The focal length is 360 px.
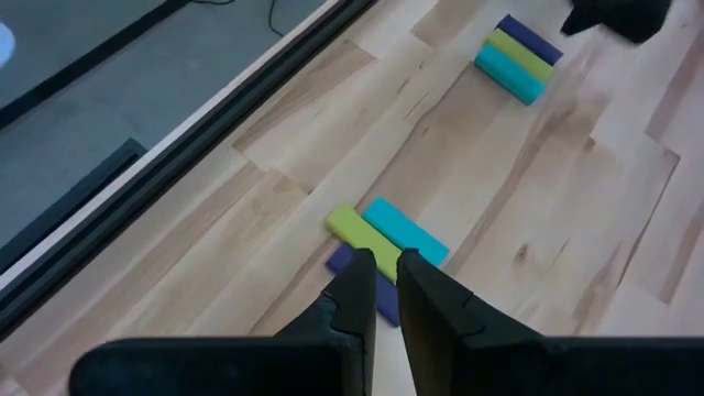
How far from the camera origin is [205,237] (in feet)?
0.984

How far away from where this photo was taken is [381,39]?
1.269 ft

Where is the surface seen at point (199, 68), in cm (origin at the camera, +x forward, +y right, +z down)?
(135.3, -59.4, -50.8)

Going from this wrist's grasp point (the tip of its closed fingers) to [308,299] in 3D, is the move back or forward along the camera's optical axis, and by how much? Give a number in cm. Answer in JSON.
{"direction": "forward", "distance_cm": 18.0}

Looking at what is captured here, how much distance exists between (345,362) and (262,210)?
0.287m

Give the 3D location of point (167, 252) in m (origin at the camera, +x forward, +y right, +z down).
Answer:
(0.293, -0.155, 0.042)

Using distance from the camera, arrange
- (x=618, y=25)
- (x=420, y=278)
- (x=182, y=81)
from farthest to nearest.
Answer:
(x=182, y=81) > (x=618, y=25) > (x=420, y=278)

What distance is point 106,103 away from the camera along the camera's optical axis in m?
1.276

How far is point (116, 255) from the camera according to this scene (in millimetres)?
289

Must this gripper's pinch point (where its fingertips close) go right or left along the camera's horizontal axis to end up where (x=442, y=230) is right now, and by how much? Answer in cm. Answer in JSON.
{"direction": "right", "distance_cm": 6.8}

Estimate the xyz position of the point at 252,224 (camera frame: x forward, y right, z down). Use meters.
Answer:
(0.306, -0.088, 0.020)

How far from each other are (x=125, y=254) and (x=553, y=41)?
1.603 feet

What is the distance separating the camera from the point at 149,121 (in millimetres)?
1264

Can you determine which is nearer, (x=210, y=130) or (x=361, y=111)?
(x=210, y=130)

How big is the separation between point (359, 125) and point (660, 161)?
1.019 feet

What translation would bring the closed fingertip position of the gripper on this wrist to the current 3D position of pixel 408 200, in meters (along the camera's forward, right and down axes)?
(0.216, 0.039, -0.020)

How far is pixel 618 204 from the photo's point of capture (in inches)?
13.41

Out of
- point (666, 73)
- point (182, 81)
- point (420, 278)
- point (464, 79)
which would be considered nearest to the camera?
point (420, 278)

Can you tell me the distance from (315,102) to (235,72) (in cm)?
115.9

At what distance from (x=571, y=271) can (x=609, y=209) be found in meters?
0.078

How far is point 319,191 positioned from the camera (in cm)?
32.1

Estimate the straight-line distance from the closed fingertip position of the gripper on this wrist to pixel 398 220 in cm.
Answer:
19.6

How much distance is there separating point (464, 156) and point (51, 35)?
5.680ft

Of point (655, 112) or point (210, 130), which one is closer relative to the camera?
point (210, 130)

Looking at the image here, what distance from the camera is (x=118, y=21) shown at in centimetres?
140.3

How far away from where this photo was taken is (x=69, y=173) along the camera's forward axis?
117.9 centimetres

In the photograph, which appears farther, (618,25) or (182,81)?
(182,81)
